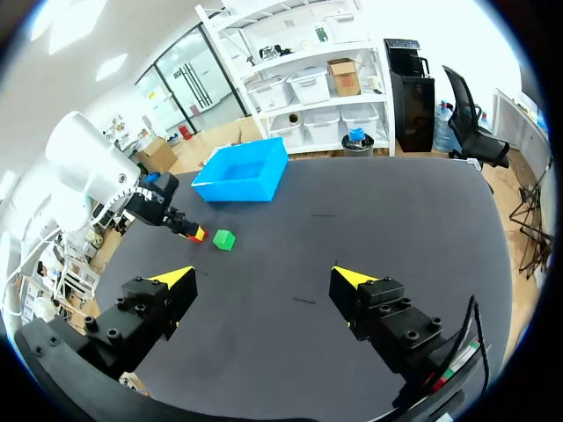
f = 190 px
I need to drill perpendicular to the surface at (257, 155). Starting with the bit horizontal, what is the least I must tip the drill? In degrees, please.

about 5 deg

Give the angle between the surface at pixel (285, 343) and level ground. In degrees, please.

about 0 deg

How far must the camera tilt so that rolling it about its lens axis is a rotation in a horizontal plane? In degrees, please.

about 45 deg

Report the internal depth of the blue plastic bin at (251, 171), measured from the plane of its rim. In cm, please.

about 7 cm

